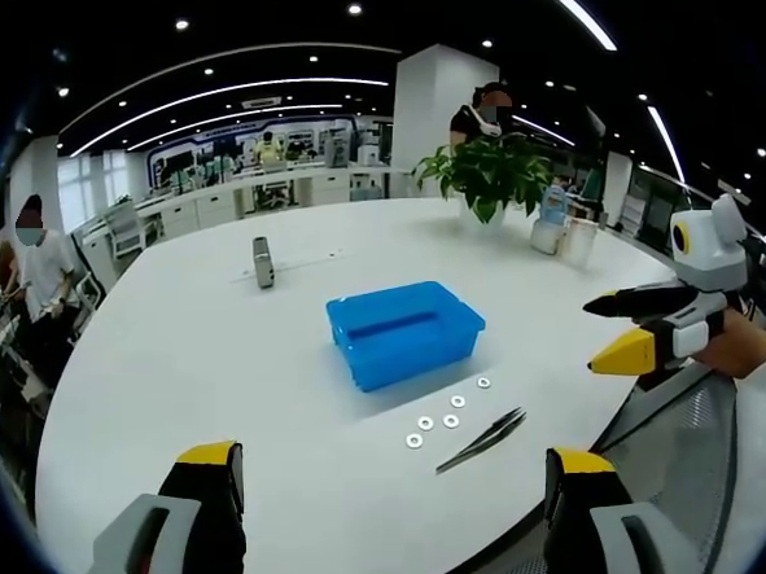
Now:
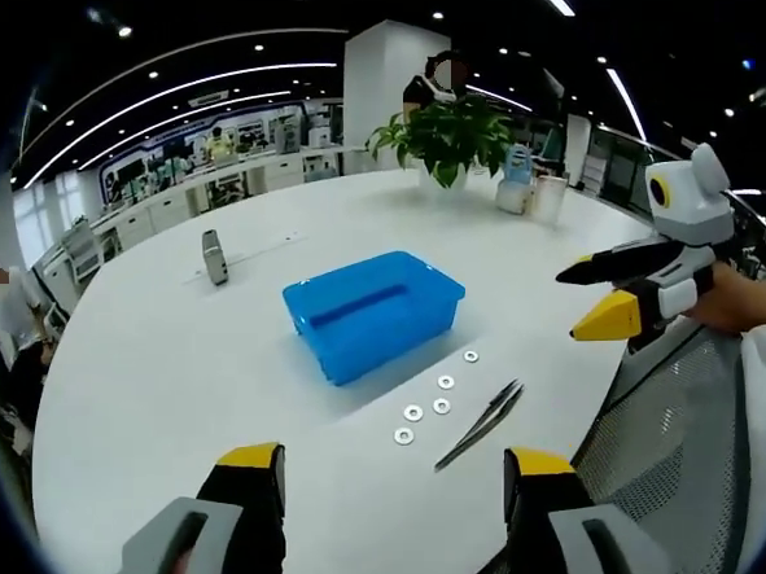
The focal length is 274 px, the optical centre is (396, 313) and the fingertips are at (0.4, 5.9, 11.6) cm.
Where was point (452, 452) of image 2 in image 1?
[452, 459]
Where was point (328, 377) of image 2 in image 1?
[357, 383]
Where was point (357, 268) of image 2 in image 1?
[393, 293]
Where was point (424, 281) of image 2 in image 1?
[451, 311]
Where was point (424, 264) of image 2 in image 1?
[453, 296]
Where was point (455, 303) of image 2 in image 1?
[476, 334]
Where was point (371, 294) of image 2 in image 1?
[404, 317]
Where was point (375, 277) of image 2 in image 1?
[408, 303]
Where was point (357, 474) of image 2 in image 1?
[369, 468]
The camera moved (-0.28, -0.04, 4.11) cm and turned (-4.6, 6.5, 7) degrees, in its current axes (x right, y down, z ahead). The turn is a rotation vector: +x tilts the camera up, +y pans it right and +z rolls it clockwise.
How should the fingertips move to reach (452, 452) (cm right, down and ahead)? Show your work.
Match in image 1: (452, 459)
Lens distortion: too large to triangulate
Depth ~ 20.1 cm
Right of the camera ~ 4.5 cm
Down from the camera ~ 11.4 cm
From the fingertips = (right, down, depth) - fingertips = (4.5, 11.4, 20.1) - (0.4, 5.9, 11.6) = (4.1, 5.5, 8.5) cm
Is that point where the fingertips would close? no
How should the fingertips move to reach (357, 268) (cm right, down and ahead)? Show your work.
Match in image 1: (393, 293)
Lens distortion: small
Corrected for the turn = (393, 293) rotated by (4.6, -6.5, -7) degrees = (358, 273)
Shift in y = 273 - 268 = 5 px, too small to triangulate
Depth ~ 32.1 cm
Right of the camera ~ -4.8 cm
Down from the camera ~ -5.4 cm
From the fingertips = (right, down, depth) - fingertips = (-4.8, -5.4, 32.1) - (0.4, 5.9, 11.6) = (-5.2, -11.3, 20.5) cm
Is that point where the fingertips would close? no
